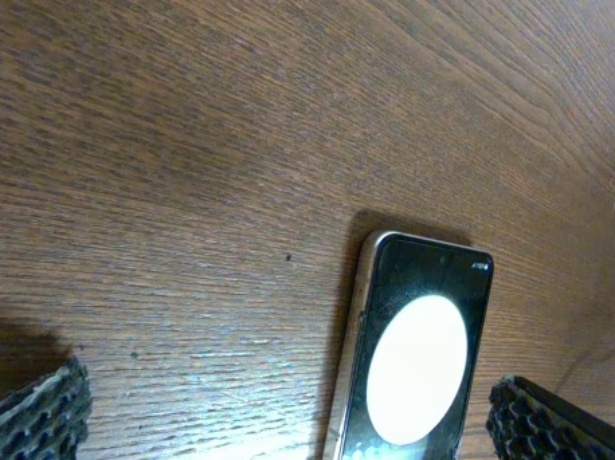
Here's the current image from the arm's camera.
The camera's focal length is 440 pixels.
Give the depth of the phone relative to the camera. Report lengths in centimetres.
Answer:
about 15.4 centimetres
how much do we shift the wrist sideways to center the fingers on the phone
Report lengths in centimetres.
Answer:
4.5 centimetres to the right
